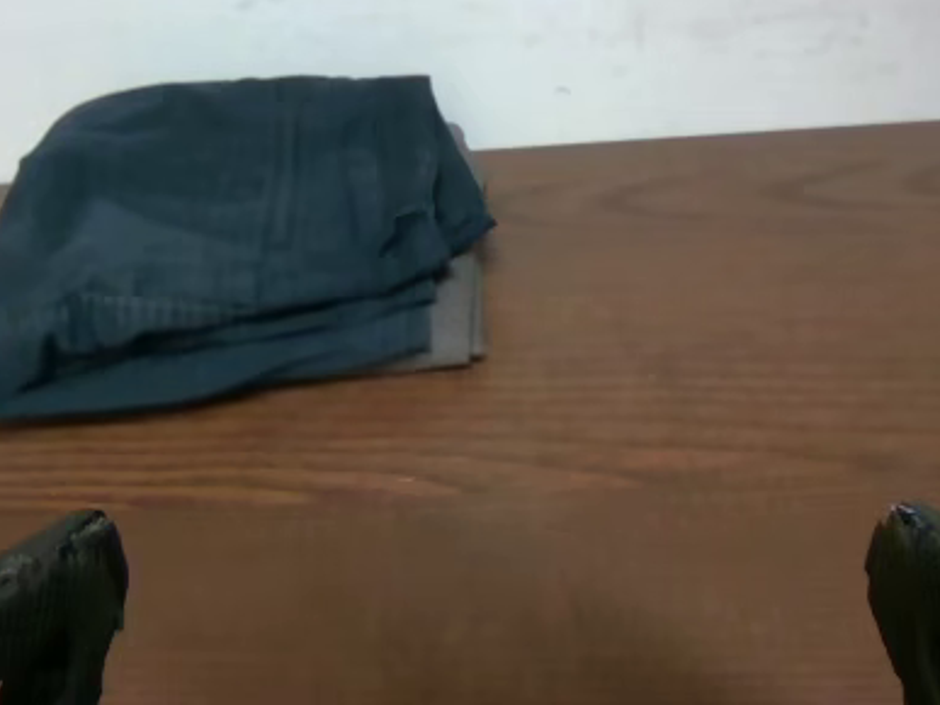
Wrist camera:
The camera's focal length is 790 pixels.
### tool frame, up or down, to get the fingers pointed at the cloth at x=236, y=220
It's down in the gripper's frame.

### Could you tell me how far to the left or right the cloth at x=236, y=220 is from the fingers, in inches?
From here, 5.6 inches left.

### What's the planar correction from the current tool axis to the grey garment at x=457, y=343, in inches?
Move 0.8 inches left and 5.1 inches down.

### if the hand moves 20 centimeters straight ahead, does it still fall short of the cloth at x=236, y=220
Yes

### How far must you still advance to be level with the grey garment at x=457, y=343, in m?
0.259 meters forward.

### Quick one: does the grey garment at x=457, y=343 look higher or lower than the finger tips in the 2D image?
The grey garment at x=457, y=343 is higher in the 2D image.

